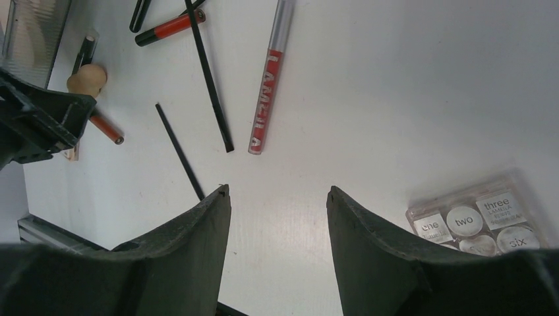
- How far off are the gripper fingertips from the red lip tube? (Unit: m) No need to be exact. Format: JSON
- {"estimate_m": 0.24}
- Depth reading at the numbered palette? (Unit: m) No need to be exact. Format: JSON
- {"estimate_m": 0.18}
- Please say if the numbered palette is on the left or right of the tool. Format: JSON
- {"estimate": "right"}
